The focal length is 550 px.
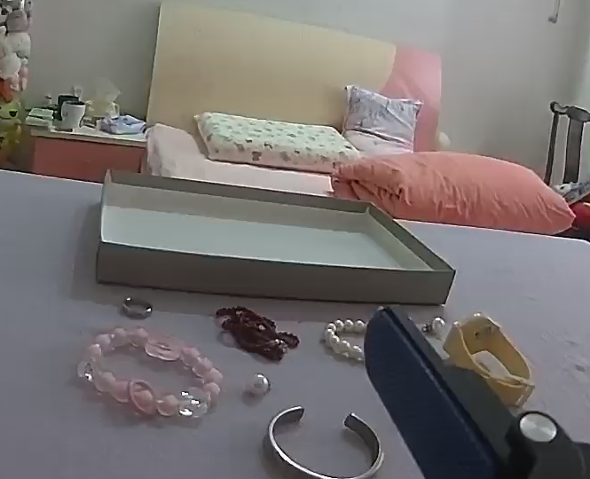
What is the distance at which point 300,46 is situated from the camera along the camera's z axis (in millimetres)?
2450

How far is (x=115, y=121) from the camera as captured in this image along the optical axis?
84.38 inches

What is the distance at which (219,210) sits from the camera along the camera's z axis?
617 millimetres

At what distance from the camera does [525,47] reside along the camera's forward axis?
2977 mm

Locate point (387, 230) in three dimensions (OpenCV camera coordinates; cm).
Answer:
(10.9, -0.9, 63.9)

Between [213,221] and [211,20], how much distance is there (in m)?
1.949

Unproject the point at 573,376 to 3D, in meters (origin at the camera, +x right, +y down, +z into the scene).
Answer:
(0.253, 0.125, 0.429)

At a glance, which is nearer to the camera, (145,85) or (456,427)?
(456,427)

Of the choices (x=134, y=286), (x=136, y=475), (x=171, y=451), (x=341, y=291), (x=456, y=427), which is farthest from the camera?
(x=341, y=291)

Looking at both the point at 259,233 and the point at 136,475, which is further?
the point at 259,233

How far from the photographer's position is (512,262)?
69.7 centimetres

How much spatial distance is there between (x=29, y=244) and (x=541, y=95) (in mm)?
3367

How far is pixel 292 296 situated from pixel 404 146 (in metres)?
2.263

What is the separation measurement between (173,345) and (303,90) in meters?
2.300

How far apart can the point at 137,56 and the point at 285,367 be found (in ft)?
7.298

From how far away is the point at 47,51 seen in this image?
212.7cm

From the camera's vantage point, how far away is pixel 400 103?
8.587ft

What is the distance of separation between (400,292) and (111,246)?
0.258 metres

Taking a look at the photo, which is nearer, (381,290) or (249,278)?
(249,278)

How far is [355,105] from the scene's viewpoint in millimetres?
2528

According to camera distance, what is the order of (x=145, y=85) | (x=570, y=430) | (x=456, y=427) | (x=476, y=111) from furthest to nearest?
(x=476, y=111)
(x=145, y=85)
(x=570, y=430)
(x=456, y=427)

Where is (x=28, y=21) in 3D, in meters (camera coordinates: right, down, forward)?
(-1.070, -0.897, 1.920)

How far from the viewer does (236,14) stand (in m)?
2.306
